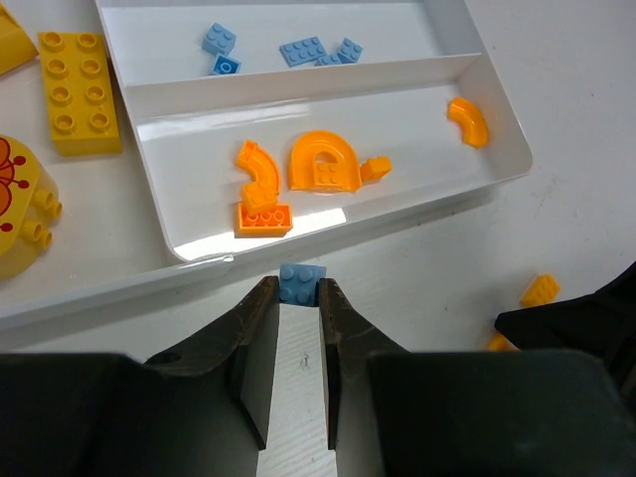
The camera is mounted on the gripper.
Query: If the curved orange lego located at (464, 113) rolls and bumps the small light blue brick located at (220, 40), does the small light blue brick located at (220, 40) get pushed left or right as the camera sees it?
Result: left
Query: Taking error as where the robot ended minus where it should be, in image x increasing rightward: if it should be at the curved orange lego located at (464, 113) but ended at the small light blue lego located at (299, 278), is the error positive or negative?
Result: negative
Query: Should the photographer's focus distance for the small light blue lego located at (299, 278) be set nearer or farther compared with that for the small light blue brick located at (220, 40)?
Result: nearer
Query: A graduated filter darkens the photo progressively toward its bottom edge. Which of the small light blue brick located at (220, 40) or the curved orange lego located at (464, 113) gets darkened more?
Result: the curved orange lego
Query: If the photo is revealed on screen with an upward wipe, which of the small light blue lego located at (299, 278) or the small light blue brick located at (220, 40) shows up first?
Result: the small light blue lego
